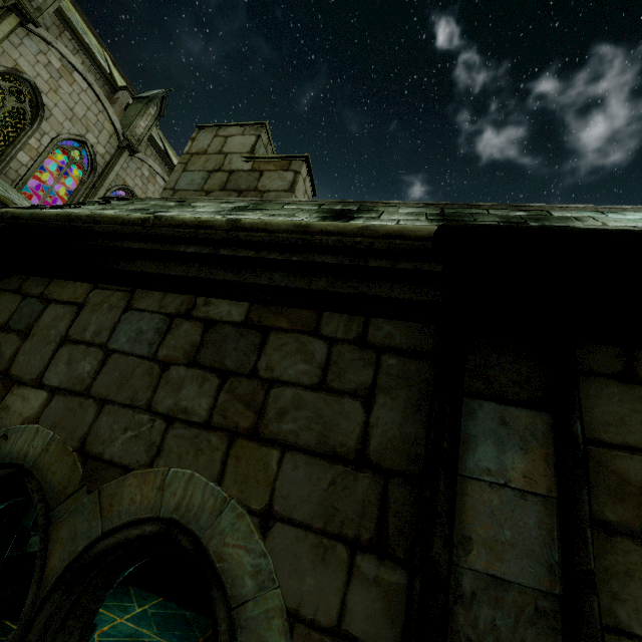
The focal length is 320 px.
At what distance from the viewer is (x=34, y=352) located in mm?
2104

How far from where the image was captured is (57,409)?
6.16 feet

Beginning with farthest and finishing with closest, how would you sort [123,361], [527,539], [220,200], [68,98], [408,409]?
[68,98] → [220,200] → [123,361] → [408,409] → [527,539]

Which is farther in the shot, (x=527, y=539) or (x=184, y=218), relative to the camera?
(x=184, y=218)

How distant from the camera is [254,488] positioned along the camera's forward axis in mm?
1479

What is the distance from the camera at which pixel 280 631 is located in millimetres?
1233

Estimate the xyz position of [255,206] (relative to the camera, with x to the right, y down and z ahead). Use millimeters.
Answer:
(-776, -1357, 3793)

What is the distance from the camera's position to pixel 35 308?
227cm

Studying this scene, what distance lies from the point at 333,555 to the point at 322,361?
2.73ft

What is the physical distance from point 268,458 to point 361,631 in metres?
0.72

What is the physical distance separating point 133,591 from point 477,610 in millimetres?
8008

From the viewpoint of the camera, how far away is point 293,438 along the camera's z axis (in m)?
1.54

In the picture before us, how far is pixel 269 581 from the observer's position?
1.31m

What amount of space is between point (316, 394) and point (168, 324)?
41.6 inches

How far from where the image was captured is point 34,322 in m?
2.23

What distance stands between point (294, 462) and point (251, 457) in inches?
8.5

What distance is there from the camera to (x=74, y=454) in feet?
5.68

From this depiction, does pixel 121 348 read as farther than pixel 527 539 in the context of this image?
Yes

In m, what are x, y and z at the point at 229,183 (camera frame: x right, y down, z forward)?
(-1.38, -2.07, 4.82)

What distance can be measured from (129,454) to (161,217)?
1403 mm

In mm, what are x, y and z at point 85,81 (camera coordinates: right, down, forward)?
(-11622, -11820, 15859)

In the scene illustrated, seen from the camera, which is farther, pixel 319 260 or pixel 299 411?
pixel 319 260

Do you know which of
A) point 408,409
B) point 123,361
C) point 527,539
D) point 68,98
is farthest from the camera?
point 68,98
